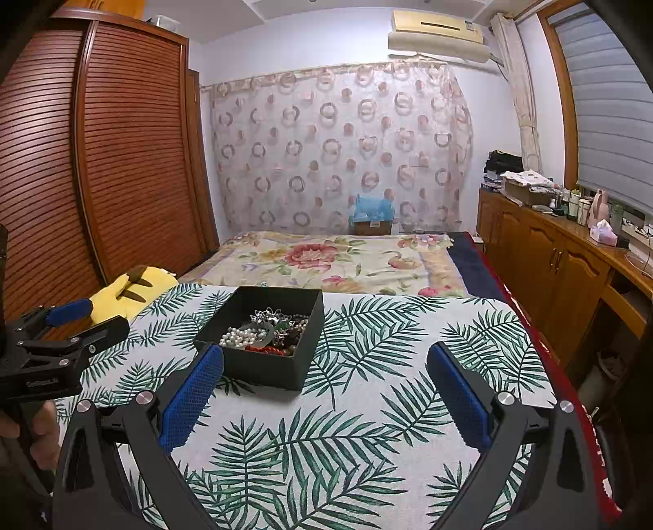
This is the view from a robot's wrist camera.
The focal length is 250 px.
Estimate depth: the surface at (441, 250). (in m) A rough figure will do.
Answer: approx. 1.2 m
Estimate depth: the surface at (360, 109). (in m) A rough figure will do.
Answer: approx. 1.7 m
Estimate depth: the surface at (282, 127). (in m) A rough figure will do.
Answer: approx. 1.9 m
Estimate depth: the surface at (518, 214). (in m) A rough figure will do.
Answer: approx. 1.3 m
